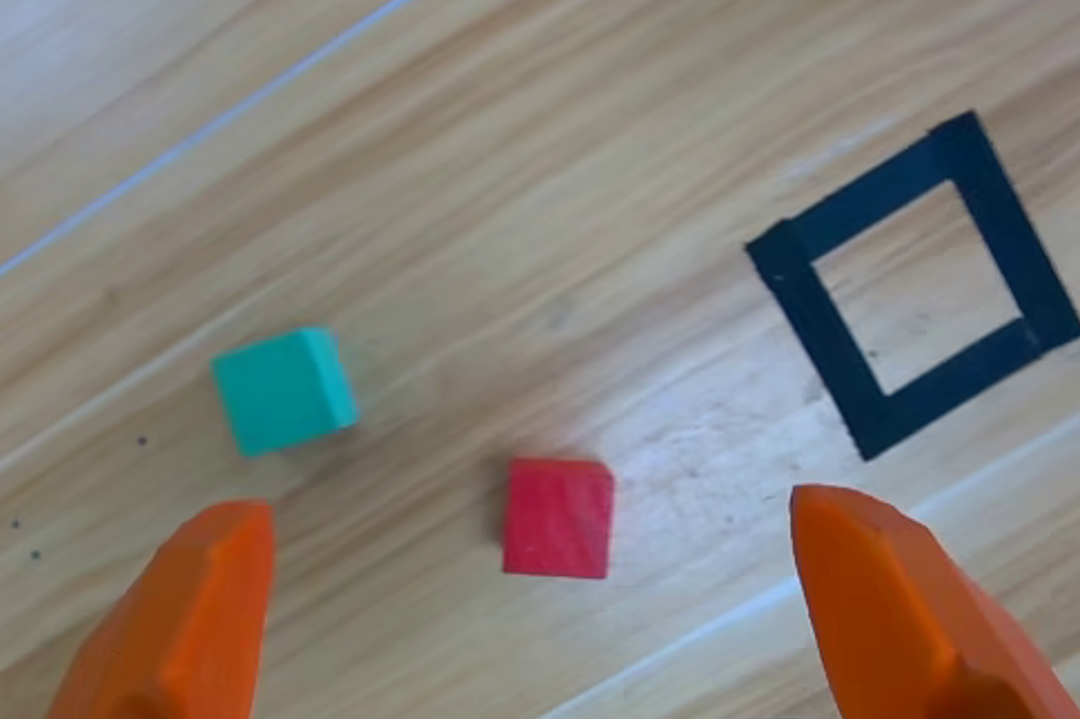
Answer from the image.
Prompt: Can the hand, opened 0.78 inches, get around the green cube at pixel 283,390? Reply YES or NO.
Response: NO

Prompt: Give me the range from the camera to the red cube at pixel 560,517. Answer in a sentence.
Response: Relative to the camera, the red cube at pixel 560,517 sits at a depth of 13.0 inches.

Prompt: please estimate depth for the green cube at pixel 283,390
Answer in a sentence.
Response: The green cube at pixel 283,390 is at a depth of 12.8 inches.

